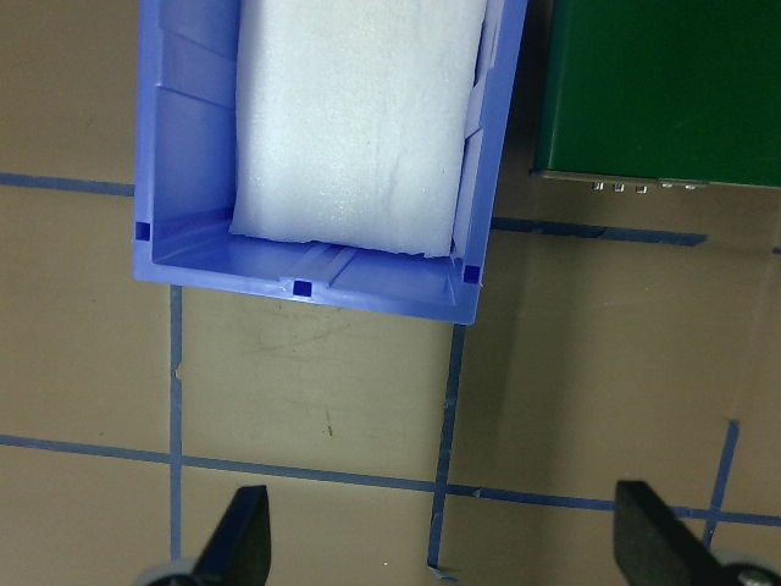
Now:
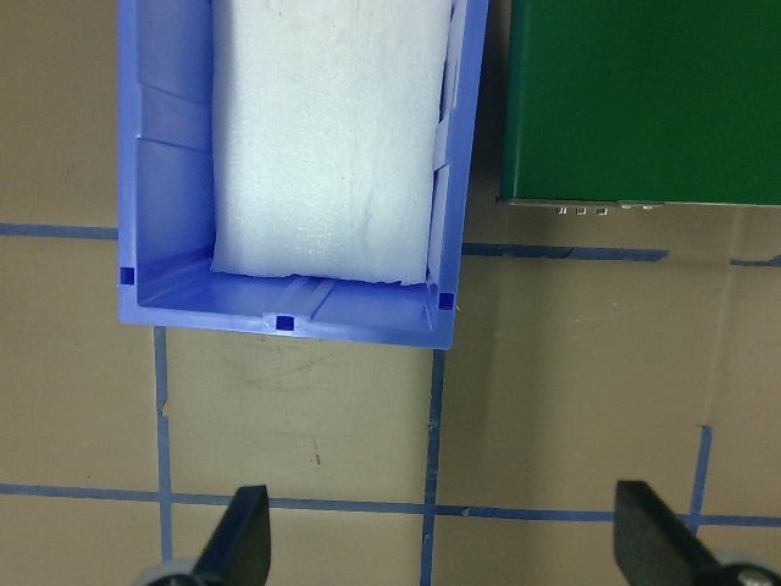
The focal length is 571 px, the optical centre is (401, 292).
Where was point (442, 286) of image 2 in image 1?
[468, 258]
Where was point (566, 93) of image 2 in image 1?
[612, 59]
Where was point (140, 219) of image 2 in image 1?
[158, 172]
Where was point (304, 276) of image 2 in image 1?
[324, 243]
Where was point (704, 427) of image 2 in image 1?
[731, 422]
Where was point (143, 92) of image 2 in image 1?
[165, 38]
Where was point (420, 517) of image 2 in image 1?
[430, 495]
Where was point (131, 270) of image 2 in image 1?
[146, 225]
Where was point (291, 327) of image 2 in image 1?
[308, 293]
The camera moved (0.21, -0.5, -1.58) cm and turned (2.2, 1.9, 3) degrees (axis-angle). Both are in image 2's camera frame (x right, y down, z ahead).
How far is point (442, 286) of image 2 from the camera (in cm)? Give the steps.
In image 1: (468, 258)
Lens distortion: small
Without the rotation = (468, 258) rotated by (-2.2, -1.9, -3) degrees = (447, 277)
Shift in y = 277 - 286 = -9 px, too small to triangulate
Depth ~ 34.5 cm
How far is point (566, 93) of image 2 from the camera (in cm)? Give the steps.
In image 1: (612, 59)
Lens distortion: small
Without the rotation = (612, 59) rotated by (-2.2, -1.9, -3) degrees = (576, 77)
Shift in y = 77 - 93 = -16 px
Pixels from centre = 77 - 292 = -215 px
Depth = (focal length * move down - pixels from centre * move ahead) / shift = (571 * (-0.5) - (-215) * (-1.58)) / (-16) = (-285.5 - 339.7) / (-16) = -625.2 / (-16) = 39.1 cm
